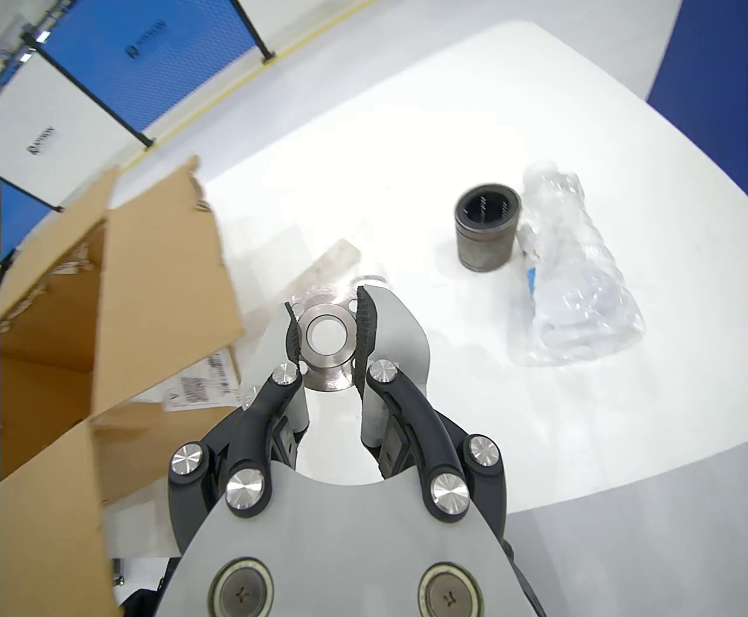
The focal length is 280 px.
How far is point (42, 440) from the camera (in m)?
0.36
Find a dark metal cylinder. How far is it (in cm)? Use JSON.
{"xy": [479, 206], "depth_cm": 23.5}
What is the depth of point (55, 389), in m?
0.41
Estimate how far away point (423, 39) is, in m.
1.53
